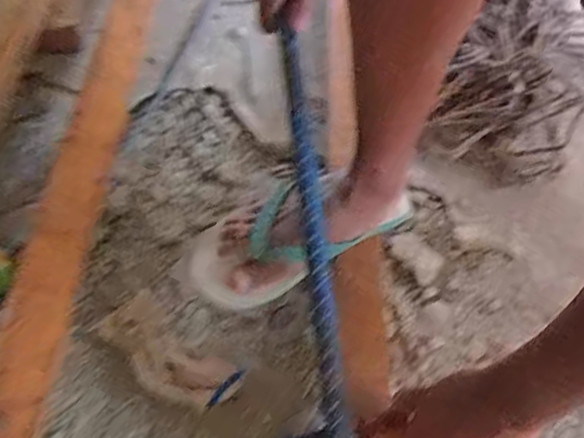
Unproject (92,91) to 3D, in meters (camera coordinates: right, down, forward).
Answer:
(-0.232, -0.148, 0.737)

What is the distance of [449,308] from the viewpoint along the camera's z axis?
0.709 m

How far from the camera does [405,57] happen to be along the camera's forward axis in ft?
1.612

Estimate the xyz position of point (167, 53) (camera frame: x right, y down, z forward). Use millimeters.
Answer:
(-182, -244, 924)

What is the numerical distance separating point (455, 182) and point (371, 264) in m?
0.216

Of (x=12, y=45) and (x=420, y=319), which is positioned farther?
(x=12, y=45)

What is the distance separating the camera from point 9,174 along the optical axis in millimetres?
801

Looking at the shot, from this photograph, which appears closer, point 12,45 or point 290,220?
point 290,220

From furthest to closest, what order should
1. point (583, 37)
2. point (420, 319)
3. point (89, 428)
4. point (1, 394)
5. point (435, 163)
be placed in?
point (583, 37) → point (435, 163) → point (420, 319) → point (89, 428) → point (1, 394)

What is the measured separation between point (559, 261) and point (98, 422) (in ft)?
1.872

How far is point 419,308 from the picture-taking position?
28.12 inches

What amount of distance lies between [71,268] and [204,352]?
0.548ft

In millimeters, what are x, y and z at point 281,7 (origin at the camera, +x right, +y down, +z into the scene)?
(-8, -210, 613)

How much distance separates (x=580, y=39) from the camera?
0.971 m

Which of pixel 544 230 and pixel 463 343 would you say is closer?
pixel 463 343

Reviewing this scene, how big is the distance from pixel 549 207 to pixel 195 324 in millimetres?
492

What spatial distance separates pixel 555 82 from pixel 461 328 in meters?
0.401

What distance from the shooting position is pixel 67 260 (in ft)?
2.008

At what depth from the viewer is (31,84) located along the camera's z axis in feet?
2.779

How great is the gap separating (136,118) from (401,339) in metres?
0.466

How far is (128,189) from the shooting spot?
0.797m

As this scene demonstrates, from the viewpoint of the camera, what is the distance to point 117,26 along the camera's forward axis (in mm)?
811

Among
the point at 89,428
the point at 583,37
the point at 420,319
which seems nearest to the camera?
the point at 89,428
